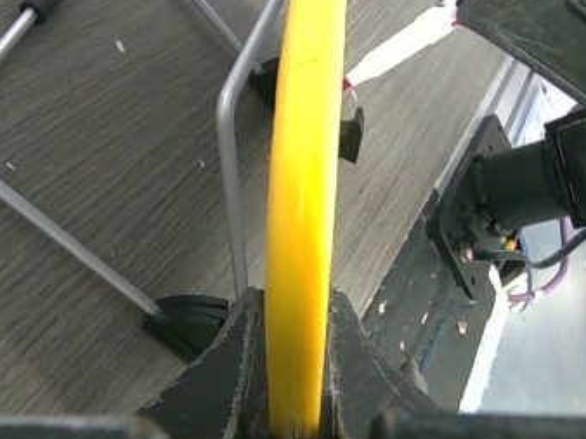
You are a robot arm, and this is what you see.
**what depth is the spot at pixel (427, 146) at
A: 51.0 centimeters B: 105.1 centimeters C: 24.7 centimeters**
A

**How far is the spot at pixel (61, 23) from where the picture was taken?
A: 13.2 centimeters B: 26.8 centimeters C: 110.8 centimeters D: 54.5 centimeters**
B

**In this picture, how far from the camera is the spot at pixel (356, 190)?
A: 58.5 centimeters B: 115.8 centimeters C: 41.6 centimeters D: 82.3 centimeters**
C

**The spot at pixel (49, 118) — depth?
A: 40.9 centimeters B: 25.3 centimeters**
B

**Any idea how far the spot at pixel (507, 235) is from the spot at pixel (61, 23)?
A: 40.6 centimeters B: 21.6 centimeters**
A

